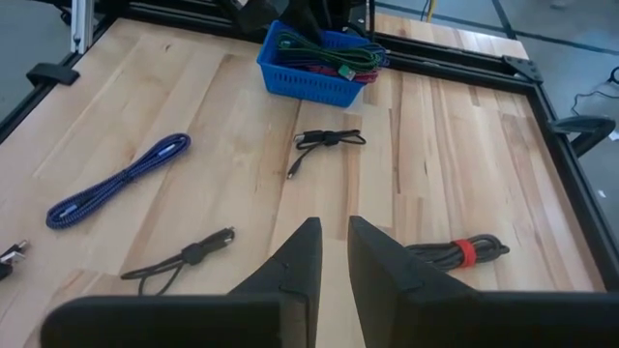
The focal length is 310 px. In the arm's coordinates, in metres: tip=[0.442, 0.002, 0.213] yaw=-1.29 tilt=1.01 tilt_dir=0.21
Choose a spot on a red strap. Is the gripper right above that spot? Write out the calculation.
Red strap: pixel (462, 243)
Spot straight below the gripper: (287, 341)
Gap right in the picture: about 0.185 m
Gap up in the picture: about 0.097 m
Picture right, in the arm's axes = (cos(yaw), sin(yaw)) = (cos(-1.29), sin(-1.29)) = (0.277, -0.961)
Picture up, in the arm's axes = (-sin(yaw), cos(yaw)) = (0.961, 0.277)
Move = gap right * picture right + gap up * picture up = 0.185 * (0.277, -0.961) + 0.097 * (0.961, 0.277) = (0.144, -0.151) m
Goal = tip + move = (0.442, 0.002) + (0.144, -0.151) = (0.586, -0.149) m
Length of the move = sqrt(0.144^2 + (-0.151)^2) = 0.209 m
Lined up (within 0.02 m)? 0.209 >= 0.02, so no
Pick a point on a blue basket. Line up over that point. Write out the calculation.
Blue basket: pixel (304, 85)
Spot straight below the gripper: (287, 341)
Gap right in the picture: about 0.005 m
Gap up in the picture: about 0.318 m
Picture right, in the arm's axes = (cos(yaw), sin(yaw)) = (cos(-1.29), sin(-1.29)) = (0.277, -0.961)
Picture up, in the arm's axes = (-sin(yaw), cos(yaw)) = (0.961, 0.277)
Move = gap right * picture right + gap up * picture up = 0.005 * (0.277, -0.961) + 0.318 * (0.961, 0.277) = (0.307, 0.083) m
Goal = tip + move = (0.442, 0.002) + (0.307, 0.083) = (0.749, 0.085) m
Length of the move = sqrt(0.307^2 + 0.083^2) = 0.318 m
Lined up before moving (within 0.02 m)? 0.318 >= 0.02, so no
